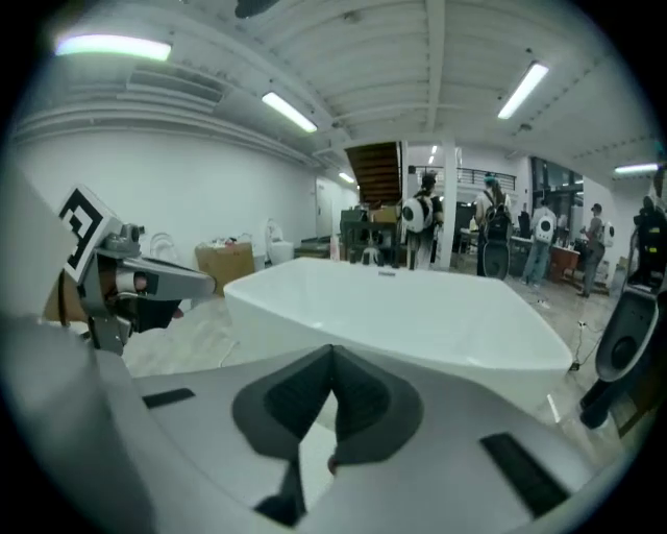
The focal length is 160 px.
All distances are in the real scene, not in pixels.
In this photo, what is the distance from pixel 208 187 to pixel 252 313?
2860mm

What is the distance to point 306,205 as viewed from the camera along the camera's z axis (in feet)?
15.585

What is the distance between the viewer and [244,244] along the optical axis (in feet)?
7.097

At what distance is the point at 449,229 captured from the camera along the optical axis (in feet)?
9.092

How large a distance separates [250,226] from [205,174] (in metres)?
1.356

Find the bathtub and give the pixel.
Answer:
(417, 308)

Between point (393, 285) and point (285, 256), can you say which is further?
point (285, 256)

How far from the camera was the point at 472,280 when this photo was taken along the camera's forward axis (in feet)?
2.483

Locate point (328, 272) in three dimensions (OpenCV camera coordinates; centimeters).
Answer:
(-5.6, 3.4, 113.8)

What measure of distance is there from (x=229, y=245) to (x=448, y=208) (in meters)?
4.012

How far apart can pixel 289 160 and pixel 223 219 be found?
245.1cm

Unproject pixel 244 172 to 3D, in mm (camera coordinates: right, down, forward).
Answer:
(-1901, -1972, 2679)

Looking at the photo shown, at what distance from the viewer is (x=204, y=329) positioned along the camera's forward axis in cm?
123.9

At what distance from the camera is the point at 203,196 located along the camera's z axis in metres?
2.079

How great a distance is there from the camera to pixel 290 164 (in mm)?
3781

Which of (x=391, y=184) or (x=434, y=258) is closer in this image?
(x=434, y=258)

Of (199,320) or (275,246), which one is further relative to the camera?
(275,246)

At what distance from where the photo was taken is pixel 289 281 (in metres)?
1.082
